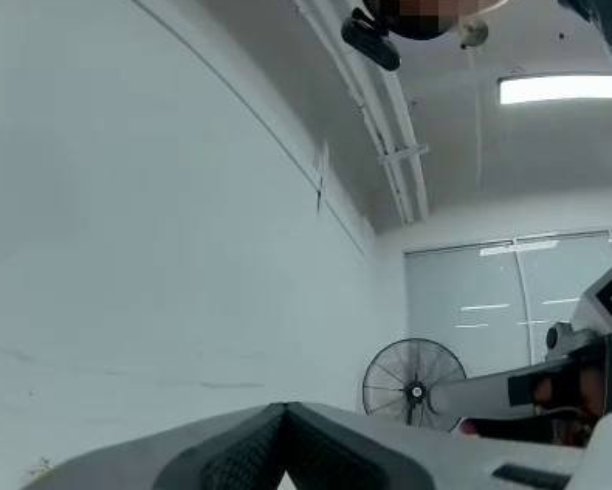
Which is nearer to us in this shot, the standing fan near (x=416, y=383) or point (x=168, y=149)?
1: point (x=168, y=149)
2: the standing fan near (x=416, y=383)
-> 1
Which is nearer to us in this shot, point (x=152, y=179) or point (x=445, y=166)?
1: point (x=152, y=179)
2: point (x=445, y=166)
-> 1
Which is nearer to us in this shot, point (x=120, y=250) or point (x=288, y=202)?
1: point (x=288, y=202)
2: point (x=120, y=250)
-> 2
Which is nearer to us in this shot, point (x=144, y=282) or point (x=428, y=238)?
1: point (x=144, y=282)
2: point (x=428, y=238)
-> 1
